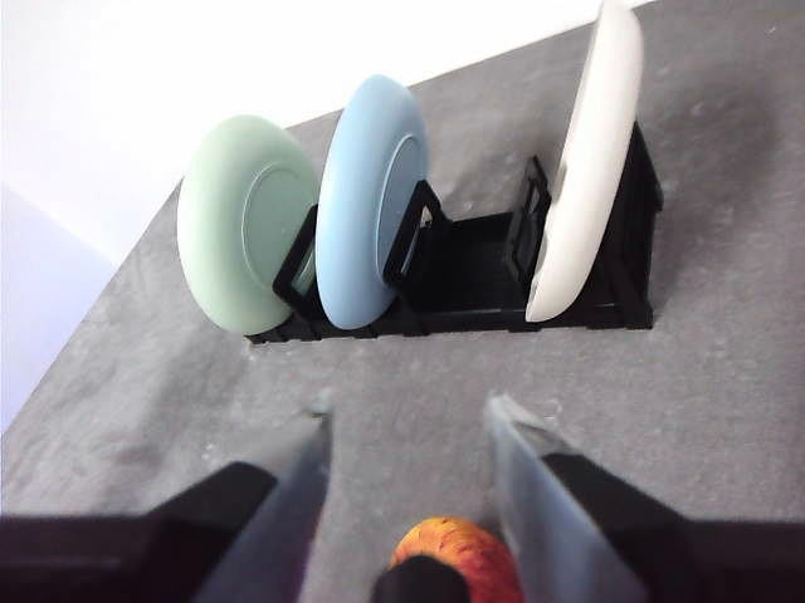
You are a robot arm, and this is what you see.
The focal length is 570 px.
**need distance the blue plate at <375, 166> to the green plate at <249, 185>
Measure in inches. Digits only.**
6.0

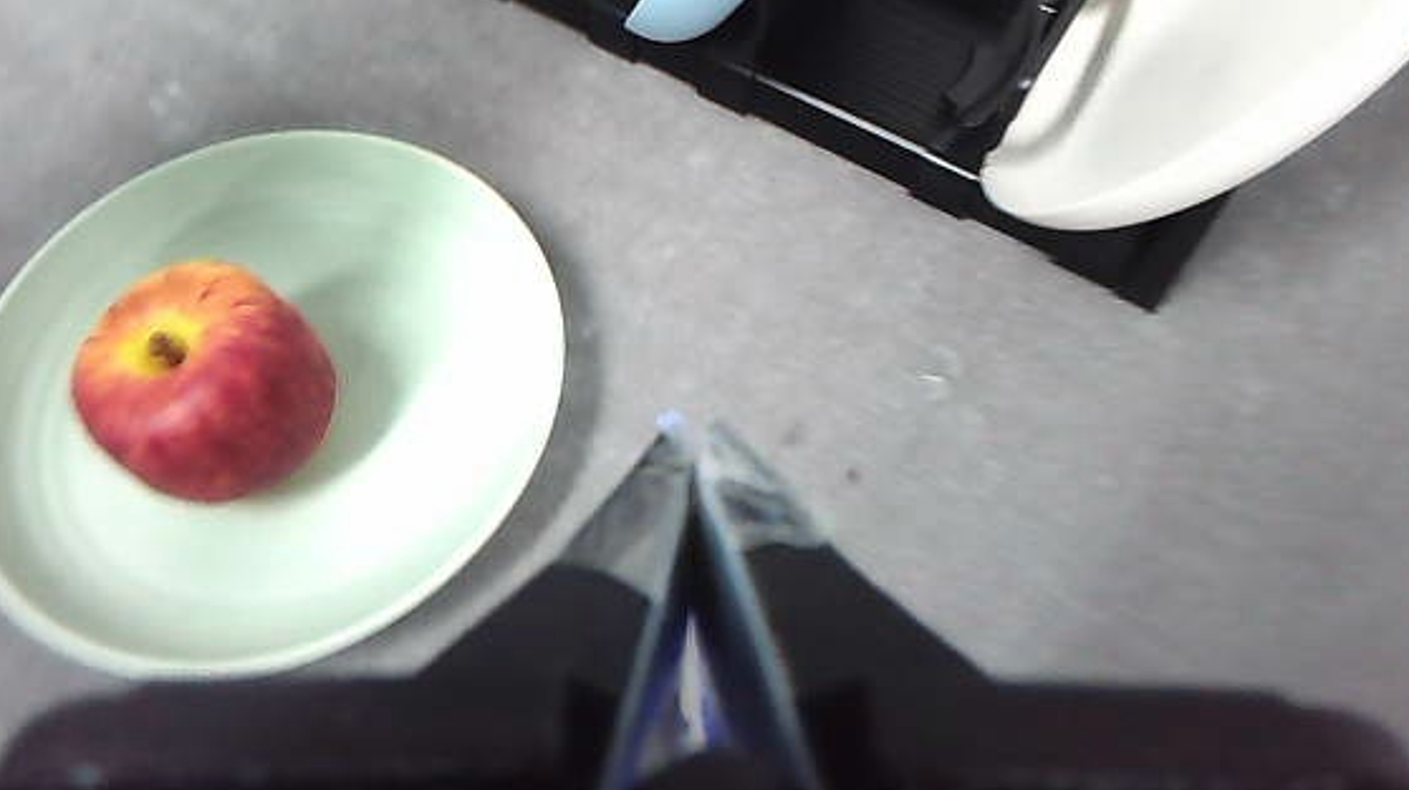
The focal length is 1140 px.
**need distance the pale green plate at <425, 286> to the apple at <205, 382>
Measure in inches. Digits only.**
4.3

